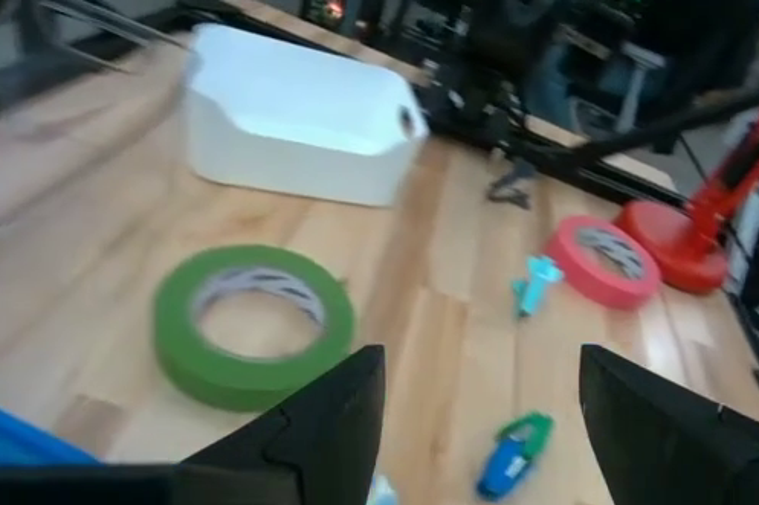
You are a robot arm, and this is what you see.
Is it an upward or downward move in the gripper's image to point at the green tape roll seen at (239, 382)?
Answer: Down
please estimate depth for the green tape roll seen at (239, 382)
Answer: 26.8 cm
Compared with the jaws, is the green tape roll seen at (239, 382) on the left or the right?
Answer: Left
